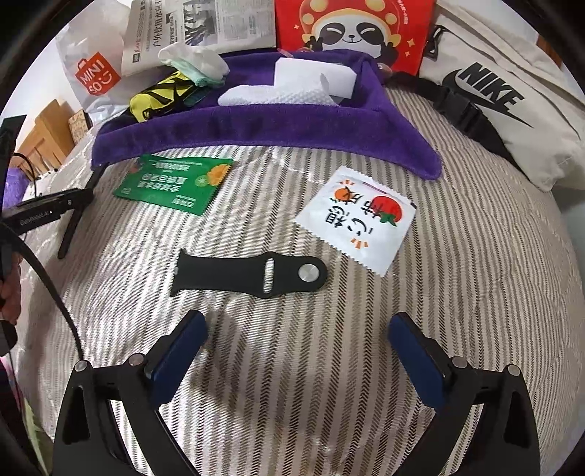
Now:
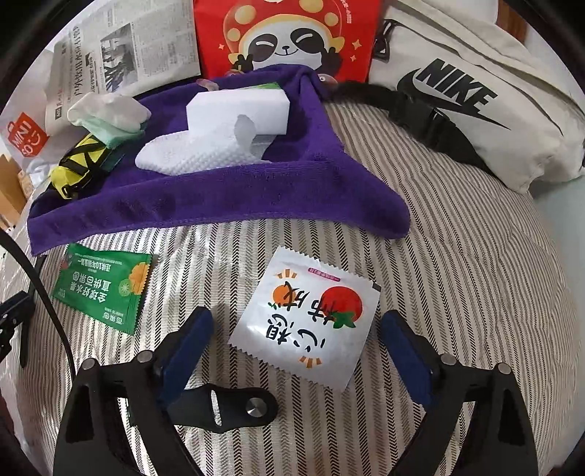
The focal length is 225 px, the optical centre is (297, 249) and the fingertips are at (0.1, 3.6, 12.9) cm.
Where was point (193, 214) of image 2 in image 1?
[273, 137]
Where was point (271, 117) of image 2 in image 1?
[341, 82]
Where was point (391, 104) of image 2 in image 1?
[436, 96]
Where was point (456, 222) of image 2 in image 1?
[480, 187]
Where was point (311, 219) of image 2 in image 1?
[367, 156]
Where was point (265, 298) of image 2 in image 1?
[328, 195]
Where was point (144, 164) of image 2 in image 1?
[229, 101]
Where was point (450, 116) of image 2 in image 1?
[484, 111]
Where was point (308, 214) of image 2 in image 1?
[365, 151]
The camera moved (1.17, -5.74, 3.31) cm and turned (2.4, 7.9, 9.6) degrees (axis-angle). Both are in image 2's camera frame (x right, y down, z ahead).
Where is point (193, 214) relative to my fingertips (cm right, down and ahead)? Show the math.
Same point in image 1: (273, 137)
Lens distortion: too large to triangulate
Estimated depth ≈ 13.6 cm
Right of the camera ≈ -6.8 cm
Down from the camera ≈ -2.3 cm
Offset = (right, down, depth) - fingertips = (-6.8, -2.3, 13.6) - (0.1, 3.6, 12.9) = (-6.9, -5.9, 0.7) cm
Between the fingers? no
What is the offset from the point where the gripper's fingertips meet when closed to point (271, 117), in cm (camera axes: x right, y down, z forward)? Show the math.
Same point in image 1: (341, 82)
Lens distortion: too large to triangulate
Estimated depth ≈ 15.1 cm
Right of the camera ≈ -1.9 cm
Down from the camera ≈ -10.1 cm
Offset = (right, down, depth) - fingertips = (-1.9, -10.1, 15.1) - (0.1, 3.6, 12.9) = (-2.0, -13.7, 2.2) cm
Between the fingers? no
